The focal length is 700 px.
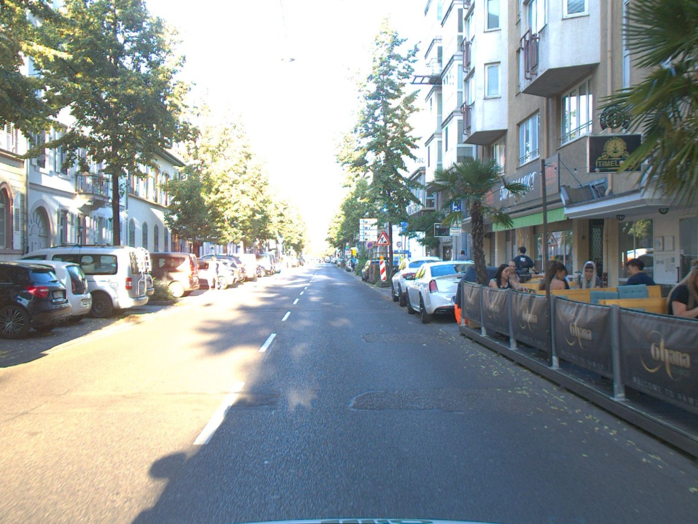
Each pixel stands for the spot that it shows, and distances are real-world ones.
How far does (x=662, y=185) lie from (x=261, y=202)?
46.7m

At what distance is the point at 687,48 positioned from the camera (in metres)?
6.07

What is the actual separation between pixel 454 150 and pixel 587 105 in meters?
15.6

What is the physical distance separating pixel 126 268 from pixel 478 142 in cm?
1937

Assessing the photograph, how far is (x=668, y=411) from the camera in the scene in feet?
21.1

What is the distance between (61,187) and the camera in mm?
31957

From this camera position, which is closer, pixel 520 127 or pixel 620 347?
pixel 620 347

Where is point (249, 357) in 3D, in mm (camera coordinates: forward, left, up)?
(11183, 1582, -1440)

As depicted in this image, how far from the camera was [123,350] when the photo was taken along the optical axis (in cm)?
1236

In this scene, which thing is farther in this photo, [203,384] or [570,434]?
[203,384]

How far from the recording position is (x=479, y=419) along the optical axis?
269 inches

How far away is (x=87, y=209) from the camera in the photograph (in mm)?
35583

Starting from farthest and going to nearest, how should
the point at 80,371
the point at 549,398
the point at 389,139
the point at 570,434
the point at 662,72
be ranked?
the point at 389,139 > the point at 80,371 > the point at 549,398 > the point at 570,434 > the point at 662,72

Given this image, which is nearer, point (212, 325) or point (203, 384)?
point (203, 384)

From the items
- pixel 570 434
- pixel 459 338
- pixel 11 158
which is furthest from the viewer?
pixel 11 158

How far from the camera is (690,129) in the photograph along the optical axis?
568cm

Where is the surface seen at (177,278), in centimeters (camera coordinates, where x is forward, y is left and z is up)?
(2901, 710, -66)

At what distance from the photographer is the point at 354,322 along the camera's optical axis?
17553 mm

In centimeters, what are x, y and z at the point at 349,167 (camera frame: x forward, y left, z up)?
(4086, -1, 521)

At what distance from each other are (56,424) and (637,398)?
18.4ft

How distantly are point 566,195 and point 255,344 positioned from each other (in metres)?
10.2

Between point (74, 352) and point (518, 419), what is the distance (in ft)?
26.9

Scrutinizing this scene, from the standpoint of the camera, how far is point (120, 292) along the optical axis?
18681mm
